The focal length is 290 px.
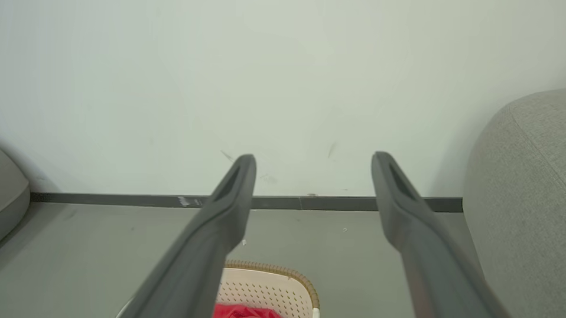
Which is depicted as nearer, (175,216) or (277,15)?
(277,15)

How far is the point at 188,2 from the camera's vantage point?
50.3cm

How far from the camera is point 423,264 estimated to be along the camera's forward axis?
65mm

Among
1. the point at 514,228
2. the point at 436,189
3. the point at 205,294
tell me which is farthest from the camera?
the point at 436,189

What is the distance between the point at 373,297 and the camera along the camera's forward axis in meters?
0.55

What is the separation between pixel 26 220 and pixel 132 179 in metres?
0.46

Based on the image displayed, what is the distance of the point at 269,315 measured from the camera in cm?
51.3

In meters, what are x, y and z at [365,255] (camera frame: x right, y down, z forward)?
(0.176, 0.206, 0.625)

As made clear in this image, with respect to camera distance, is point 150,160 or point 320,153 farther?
point 150,160

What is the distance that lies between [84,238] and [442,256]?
3.335ft

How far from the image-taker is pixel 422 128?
0.54 m

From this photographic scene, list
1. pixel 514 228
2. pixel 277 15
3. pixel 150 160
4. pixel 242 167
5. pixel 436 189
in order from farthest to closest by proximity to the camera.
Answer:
pixel 150 160
pixel 436 189
pixel 277 15
pixel 514 228
pixel 242 167

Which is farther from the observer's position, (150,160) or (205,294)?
(150,160)

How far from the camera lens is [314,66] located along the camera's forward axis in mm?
517

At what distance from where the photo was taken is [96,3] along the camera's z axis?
549 millimetres

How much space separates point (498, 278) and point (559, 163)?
168 millimetres

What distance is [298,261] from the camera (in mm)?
648

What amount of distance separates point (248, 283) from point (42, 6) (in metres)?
0.68

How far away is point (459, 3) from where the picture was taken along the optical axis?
15.61 inches

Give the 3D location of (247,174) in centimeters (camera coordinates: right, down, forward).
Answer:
(-1.2, 0.5, 9.8)

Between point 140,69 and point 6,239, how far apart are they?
0.78 metres

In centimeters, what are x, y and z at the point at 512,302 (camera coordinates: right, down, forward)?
(26.1, 16.5, 31.6)

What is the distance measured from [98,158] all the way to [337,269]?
2.345ft
